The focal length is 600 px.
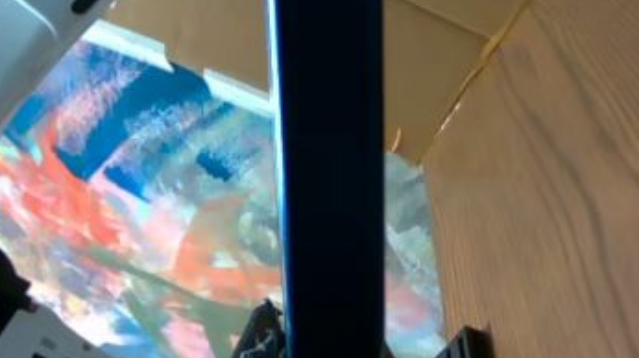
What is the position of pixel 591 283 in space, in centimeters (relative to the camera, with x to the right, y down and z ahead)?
(19.6, 7.4, 44.8)

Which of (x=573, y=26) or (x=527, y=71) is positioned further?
(x=527, y=71)

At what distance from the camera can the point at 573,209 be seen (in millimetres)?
499

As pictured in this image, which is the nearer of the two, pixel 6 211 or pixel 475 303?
pixel 475 303

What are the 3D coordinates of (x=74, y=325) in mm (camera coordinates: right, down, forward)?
(-499, 298, 1223)

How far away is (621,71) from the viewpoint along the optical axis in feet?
1.647

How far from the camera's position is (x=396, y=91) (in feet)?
2.714

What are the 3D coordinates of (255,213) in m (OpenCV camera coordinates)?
(-0.108, 0.056, 1.009)

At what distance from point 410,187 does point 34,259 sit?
0.722 metres

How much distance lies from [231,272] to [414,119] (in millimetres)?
456

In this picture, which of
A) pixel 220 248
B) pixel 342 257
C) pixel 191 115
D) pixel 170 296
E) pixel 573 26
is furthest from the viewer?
pixel 170 296

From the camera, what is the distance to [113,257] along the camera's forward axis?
3.622 ft

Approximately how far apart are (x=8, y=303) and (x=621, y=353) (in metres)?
0.369

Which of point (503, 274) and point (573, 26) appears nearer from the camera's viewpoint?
point (503, 274)

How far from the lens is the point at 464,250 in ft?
2.145

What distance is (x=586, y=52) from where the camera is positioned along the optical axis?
1.853 feet

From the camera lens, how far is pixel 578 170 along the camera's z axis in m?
0.510

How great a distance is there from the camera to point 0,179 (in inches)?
40.57

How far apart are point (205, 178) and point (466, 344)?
0.553 m

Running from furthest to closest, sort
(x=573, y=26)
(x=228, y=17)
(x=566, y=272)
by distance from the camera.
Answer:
(x=228, y=17) → (x=573, y=26) → (x=566, y=272)

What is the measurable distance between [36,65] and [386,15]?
614 mm

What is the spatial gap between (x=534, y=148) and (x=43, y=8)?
499 millimetres

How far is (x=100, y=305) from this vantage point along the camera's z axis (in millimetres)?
1179
